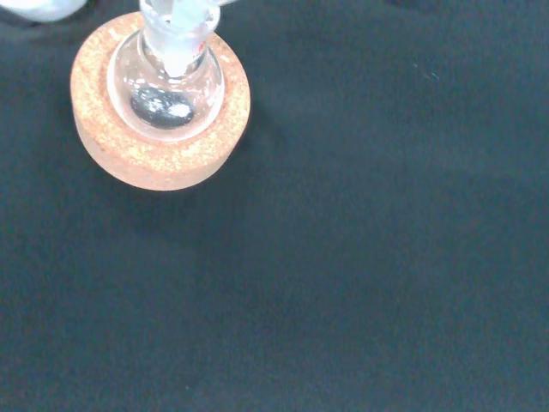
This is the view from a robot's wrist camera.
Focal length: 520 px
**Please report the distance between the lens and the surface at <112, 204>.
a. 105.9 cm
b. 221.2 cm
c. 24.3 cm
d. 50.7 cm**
c

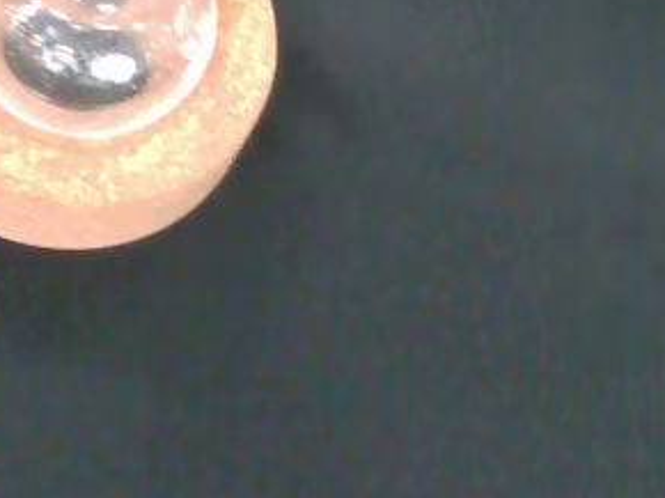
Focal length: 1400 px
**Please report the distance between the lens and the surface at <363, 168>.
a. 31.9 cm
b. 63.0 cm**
a

